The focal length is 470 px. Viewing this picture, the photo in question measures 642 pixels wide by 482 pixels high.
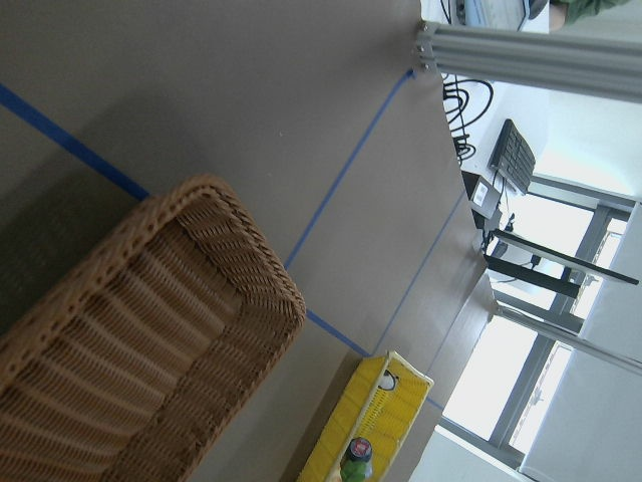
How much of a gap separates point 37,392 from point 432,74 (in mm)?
621

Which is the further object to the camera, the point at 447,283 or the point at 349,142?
the point at 447,283

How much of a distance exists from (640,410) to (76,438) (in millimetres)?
2814

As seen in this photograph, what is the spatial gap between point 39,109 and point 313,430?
2.171ft

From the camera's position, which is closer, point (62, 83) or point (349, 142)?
point (62, 83)

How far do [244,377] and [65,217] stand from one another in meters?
0.240

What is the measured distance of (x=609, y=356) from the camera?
4.573 feet

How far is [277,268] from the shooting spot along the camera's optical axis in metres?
0.442

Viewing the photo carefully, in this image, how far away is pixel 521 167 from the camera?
1.525m

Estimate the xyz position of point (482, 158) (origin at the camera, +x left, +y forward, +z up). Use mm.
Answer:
(-431, 1247, 227)

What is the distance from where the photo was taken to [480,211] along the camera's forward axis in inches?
47.92

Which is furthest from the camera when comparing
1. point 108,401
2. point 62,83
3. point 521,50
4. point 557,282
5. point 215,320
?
point 557,282

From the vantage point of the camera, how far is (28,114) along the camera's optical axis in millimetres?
288

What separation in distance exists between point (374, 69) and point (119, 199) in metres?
0.351

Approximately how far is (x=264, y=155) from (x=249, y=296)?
0.492ft

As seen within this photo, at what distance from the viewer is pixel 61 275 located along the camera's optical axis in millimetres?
340

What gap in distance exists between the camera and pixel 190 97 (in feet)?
1.243

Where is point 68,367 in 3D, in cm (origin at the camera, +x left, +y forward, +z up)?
(19.9, 36.7, -9.8)

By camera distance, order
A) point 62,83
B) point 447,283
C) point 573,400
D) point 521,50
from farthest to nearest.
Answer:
point 573,400 > point 447,283 > point 521,50 > point 62,83

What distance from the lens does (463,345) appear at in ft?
4.661

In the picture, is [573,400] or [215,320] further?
[573,400]

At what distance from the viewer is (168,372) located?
0.457m

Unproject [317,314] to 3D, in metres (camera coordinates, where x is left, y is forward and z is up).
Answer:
(0.005, 0.667, -0.103)
